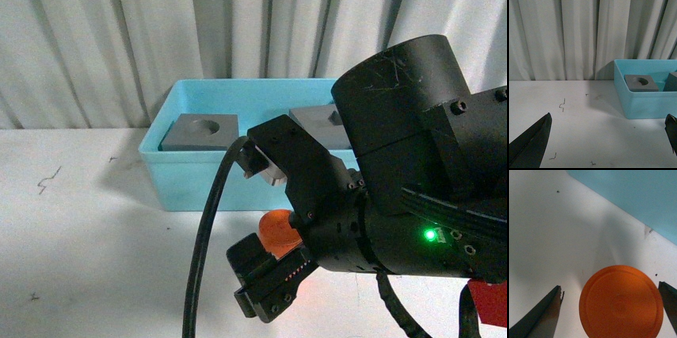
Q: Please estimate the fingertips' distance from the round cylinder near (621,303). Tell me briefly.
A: Looks like 0.9 inches.
